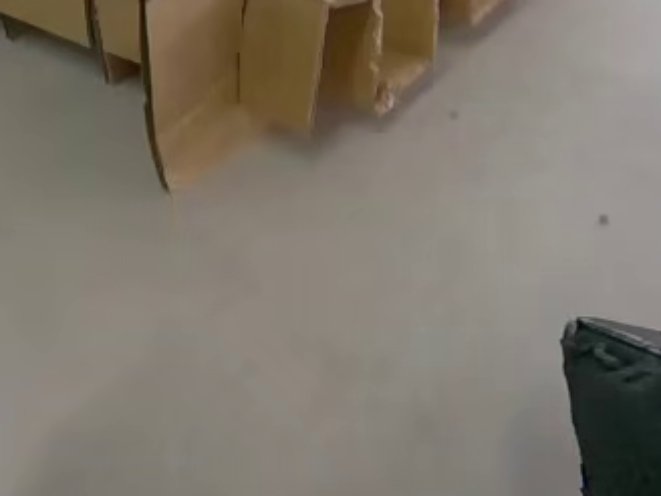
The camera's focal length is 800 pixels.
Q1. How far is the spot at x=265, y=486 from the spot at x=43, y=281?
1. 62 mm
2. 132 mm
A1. 1. 62 mm

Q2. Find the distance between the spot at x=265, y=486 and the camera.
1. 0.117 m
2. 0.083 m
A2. 1. 0.117 m

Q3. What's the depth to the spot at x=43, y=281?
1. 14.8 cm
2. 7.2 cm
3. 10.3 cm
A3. 1. 14.8 cm

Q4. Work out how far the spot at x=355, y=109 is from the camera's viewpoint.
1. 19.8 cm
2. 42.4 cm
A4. 1. 19.8 cm

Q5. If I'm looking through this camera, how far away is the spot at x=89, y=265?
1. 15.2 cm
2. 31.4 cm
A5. 1. 15.2 cm

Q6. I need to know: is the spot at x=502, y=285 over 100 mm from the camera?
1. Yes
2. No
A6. 1. Yes

